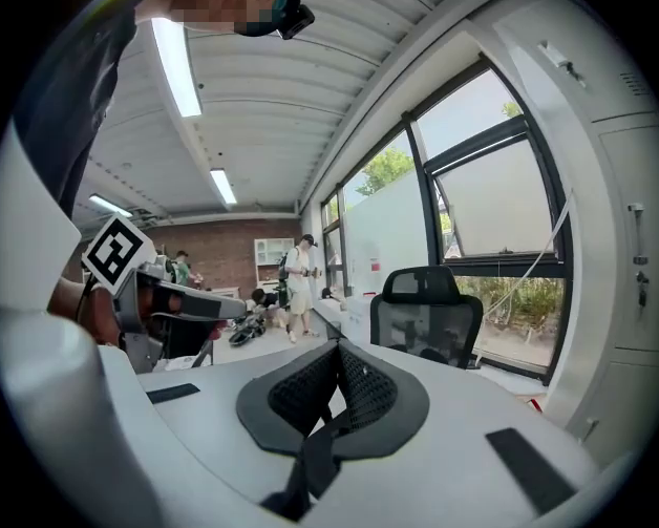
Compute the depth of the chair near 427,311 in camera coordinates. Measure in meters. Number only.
0.61
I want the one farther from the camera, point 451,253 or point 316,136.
point 316,136
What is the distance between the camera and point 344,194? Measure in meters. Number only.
2.60
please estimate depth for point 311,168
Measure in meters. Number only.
2.61
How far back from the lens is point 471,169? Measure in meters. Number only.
0.79
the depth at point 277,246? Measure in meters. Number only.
4.02
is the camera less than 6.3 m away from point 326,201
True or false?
true
